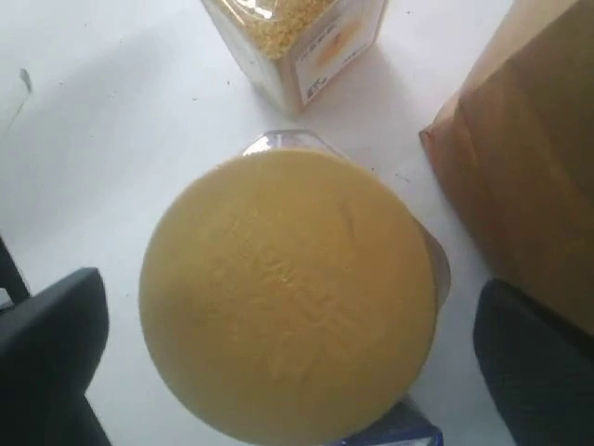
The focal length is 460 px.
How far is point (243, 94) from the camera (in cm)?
30.4
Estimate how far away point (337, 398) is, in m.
0.13
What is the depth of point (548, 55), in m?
0.13
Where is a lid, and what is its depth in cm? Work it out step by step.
Pixel: (289, 289)
Edges: (182, 192), (394, 405)
Apparent span = √((394 - 182)² + (405 - 192)²) = 301 px
Physical span ≈ 8.6 cm
Depth = focal length × physical span / apparent span = 460 × 8.6 / 301 = 13.1 cm
